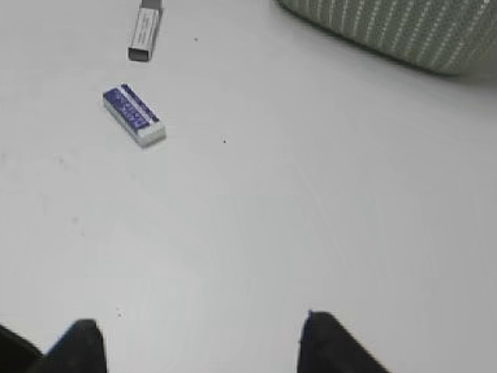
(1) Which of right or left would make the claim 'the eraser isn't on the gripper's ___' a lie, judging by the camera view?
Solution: left
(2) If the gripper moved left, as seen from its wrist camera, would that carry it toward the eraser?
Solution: yes
